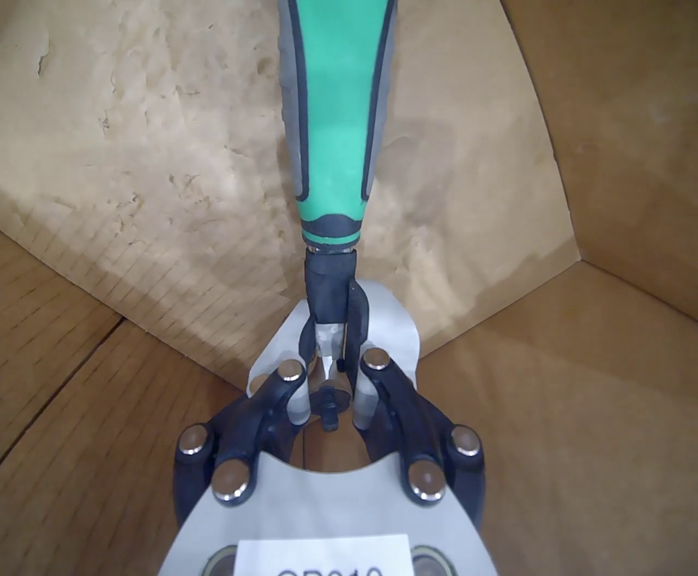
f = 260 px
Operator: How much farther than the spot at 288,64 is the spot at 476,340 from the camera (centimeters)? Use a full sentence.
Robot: Depth-wise, the spot at 476,340 exceeds the spot at 288,64 by 10.7 cm.
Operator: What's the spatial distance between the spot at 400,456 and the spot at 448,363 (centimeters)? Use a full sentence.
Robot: The vector from the spot at 400,456 to the spot at 448,363 has a length of 12.4 cm.
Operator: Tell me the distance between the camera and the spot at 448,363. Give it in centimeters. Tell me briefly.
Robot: The camera depth at the spot at 448,363 is 17.3 cm.
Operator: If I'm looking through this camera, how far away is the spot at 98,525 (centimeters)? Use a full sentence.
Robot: Looking through the camera, the spot at 98,525 is about 8.4 cm away.
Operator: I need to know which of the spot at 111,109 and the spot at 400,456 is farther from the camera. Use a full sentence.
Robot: In terms of distance to the camera, between the spot at 111,109 and the spot at 400,456 the larger belongs to the spot at 111,109.
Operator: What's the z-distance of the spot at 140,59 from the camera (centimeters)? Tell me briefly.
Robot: The depth of the spot at 140,59 is 8.8 cm.
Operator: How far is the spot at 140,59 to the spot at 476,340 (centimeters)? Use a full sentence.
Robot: Between the spot at 140,59 and the spot at 476,340, the distance is 21.6 cm.
